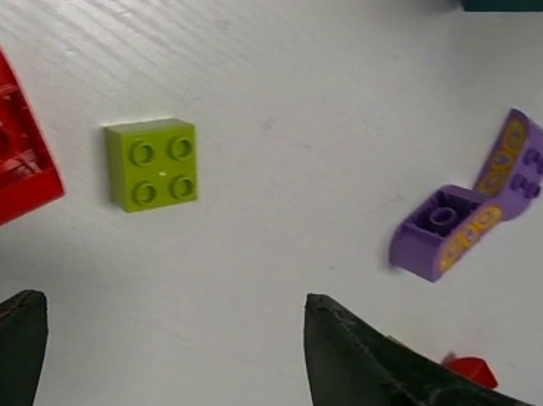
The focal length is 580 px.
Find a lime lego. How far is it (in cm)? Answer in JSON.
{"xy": [149, 166], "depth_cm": 22.6}
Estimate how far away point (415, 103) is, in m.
0.303
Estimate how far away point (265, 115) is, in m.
0.264
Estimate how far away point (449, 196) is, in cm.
32.6
